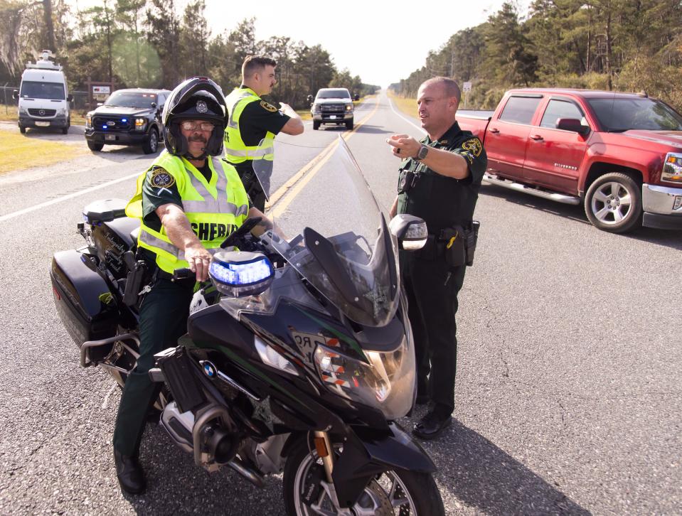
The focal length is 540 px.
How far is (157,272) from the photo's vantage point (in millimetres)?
2752

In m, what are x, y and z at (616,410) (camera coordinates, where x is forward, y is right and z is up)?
(3.44, 1.77, -0.98)

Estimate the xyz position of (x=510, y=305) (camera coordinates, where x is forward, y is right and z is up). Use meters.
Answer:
(5.07, 1.60, -0.45)

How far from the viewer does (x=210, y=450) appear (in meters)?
2.15

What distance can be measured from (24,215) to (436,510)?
771 centimetres

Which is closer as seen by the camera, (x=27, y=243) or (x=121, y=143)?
(x=27, y=243)

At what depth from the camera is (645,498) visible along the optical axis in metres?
2.67

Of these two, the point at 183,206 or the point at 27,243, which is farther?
the point at 27,243

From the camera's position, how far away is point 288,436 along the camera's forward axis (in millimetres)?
2258

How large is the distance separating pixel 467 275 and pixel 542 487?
3329 mm

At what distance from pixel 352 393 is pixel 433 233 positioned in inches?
59.0

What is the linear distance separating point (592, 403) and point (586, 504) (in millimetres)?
1033

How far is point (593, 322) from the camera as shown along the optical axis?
4.75 meters

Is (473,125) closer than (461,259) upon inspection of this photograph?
No

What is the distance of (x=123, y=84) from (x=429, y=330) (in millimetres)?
51084

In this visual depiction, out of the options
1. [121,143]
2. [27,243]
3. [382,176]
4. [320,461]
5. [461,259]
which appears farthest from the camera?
[121,143]

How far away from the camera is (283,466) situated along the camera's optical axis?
7.57 feet

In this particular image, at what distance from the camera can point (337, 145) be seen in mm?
2607

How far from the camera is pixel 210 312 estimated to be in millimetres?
2070

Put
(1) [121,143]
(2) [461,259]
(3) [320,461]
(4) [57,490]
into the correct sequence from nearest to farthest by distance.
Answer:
(3) [320,461] → (4) [57,490] → (2) [461,259] → (1) [121,143]

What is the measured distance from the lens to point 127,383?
260 cm

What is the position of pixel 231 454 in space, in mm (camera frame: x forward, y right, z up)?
(2195, -448, -805)

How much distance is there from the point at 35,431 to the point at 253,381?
5.70ft
